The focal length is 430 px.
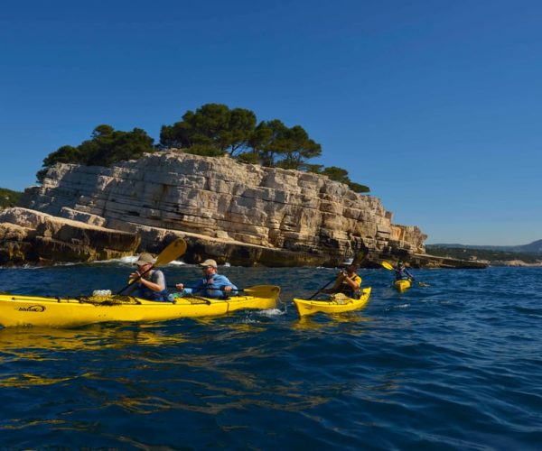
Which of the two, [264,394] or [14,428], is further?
[264,394]

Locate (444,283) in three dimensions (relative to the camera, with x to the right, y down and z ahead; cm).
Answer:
(864, 290, 2117)

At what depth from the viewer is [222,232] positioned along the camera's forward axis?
3216 centimetres

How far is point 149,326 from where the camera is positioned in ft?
27.0

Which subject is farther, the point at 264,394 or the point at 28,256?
the point at 28,256

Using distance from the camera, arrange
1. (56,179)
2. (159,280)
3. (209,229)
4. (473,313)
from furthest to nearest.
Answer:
1. (56,179)
2. (209,229)
3. (473,313)
4. (159,280)

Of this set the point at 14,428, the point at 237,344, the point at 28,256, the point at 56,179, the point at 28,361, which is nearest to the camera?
the point at 14,428

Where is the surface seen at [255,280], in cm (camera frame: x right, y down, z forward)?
(-73, 252, 1962)

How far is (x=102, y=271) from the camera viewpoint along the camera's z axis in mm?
19891

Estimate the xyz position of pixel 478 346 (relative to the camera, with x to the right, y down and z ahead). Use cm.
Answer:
(362, 212, 743)

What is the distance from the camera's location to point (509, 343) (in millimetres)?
7789

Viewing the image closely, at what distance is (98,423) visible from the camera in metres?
3.90

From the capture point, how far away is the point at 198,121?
46719 millimetres

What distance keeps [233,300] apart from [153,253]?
19.5 metres

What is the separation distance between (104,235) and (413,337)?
21.9m

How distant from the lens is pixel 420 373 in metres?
5.79

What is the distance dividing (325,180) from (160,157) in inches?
558

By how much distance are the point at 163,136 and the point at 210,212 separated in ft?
68.5

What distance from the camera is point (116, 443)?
140 inches

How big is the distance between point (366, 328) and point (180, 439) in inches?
226

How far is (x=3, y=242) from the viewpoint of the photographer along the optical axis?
23.6 m

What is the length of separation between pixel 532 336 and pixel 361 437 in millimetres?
6193

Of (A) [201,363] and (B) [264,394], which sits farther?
(A) [201,363]
